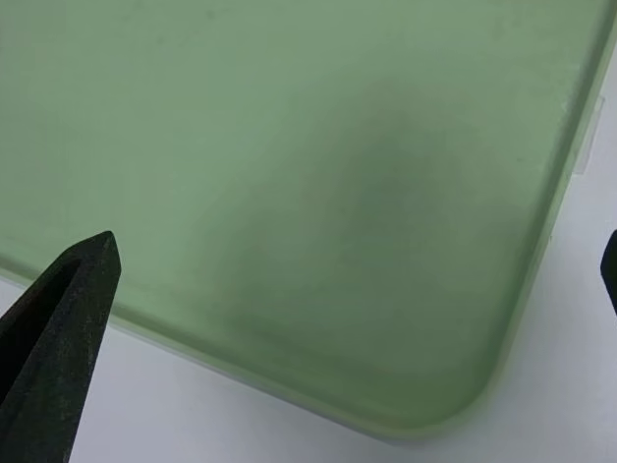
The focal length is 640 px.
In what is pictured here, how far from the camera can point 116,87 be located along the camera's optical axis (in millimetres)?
291

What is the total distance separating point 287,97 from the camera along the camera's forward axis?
0.266m

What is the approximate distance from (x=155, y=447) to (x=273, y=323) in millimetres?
66

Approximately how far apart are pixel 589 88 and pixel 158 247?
0.175 m

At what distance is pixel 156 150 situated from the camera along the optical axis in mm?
275

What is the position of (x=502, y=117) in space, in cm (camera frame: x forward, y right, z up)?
(23.9, 7.1, 4.2)

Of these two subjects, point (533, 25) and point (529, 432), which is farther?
point (533, 25)

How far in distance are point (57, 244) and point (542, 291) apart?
0.650 feet

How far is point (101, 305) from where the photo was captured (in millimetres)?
112

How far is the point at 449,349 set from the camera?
0.719 ft

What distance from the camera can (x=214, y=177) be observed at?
264 millimetres

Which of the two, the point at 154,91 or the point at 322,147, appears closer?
the point at 322,147

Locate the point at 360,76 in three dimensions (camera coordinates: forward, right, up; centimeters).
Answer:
(26.0, 2.0, 6.2)

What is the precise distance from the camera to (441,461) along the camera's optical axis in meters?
0.210

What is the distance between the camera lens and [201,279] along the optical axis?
0.252 metres

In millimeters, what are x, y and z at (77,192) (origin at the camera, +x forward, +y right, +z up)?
(280, -102, 17)

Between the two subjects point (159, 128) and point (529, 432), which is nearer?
point (529, 432)

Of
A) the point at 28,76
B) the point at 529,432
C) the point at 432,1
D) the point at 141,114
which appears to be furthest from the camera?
the point at 28,76

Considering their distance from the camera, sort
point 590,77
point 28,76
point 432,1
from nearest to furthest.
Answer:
1. point 590,77
2. point 432,1
3. point 28,76

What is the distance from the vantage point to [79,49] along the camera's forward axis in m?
0.304

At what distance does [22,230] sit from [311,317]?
0.141 meters

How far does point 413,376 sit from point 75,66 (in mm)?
209

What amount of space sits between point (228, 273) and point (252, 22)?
112 millimetres
